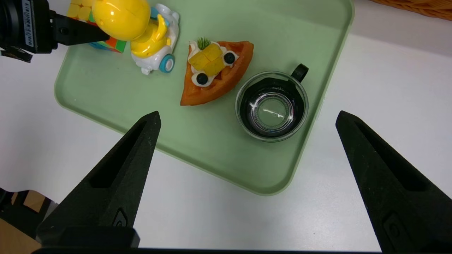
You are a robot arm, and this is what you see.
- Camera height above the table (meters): 0.296
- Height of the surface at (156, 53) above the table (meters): 0.036
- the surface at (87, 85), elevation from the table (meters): 0.000
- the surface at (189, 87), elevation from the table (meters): 0.038
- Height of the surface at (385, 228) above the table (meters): 0.205
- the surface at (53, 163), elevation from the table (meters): 0.000
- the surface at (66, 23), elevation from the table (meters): 0.117
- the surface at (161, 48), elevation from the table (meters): 0.035
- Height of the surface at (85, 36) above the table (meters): 0.093
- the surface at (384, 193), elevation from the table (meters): 0.205
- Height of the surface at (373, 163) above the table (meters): 0.199
